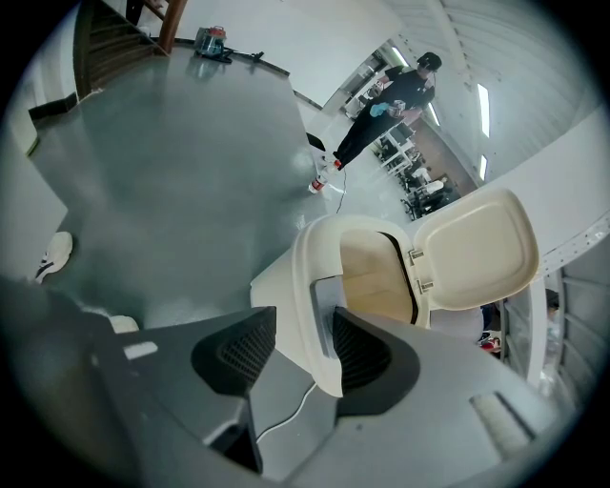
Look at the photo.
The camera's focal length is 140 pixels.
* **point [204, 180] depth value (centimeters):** 49
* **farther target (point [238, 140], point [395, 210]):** point [395, 210]
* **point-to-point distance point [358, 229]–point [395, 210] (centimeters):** 305
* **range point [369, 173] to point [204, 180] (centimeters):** 285
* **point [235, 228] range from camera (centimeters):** 50
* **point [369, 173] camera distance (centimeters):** 254
